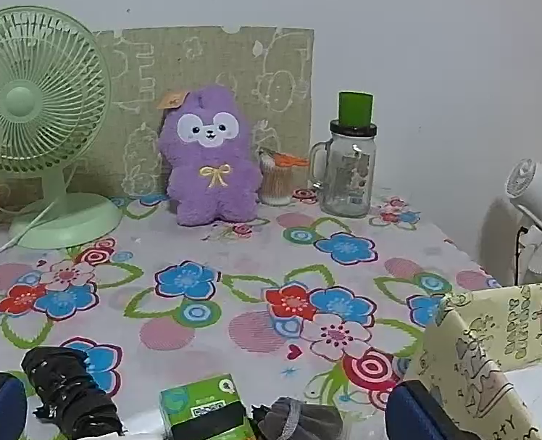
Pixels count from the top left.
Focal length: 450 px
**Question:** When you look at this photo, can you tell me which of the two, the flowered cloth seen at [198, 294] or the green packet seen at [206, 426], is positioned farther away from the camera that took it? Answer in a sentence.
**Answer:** Between the green packet seen at [206, 426] and the flowered cloth seen at [198, 294], the one that lies farther from the camera is the flowered cloth.

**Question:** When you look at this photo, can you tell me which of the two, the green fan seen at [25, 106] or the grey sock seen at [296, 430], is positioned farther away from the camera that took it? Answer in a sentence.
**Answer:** Between the grey sock seen at [296, 430] and the green fan seen at [25, 106], the one that lies farther from the camera is the green fan.

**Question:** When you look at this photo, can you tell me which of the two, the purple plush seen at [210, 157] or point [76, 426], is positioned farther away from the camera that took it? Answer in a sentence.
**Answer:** Between point [76, 426] and the purple plush seen at [210, 157], the one that lies farther from the camera is the purple plush seen at [210, 157].

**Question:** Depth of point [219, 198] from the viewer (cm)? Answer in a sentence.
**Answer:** From the viewpoint of this photo, point [219, 198] is 64 centimetres away.

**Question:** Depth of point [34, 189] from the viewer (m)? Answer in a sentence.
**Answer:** Relative to the camera, point [34, 189] sits at a depth of 0.70 metres.

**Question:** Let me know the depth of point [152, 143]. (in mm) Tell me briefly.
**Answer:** Measured from the camera, point [152, 143] is 731 millimetres away.

